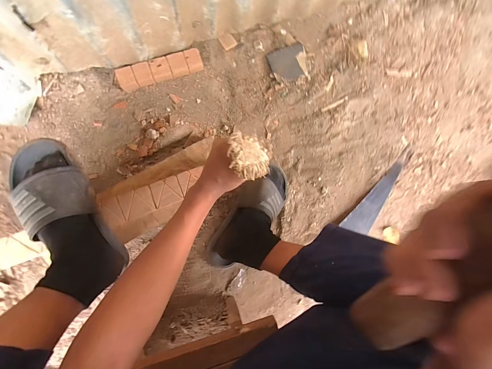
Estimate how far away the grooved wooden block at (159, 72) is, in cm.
55.9
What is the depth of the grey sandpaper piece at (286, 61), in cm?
61.8
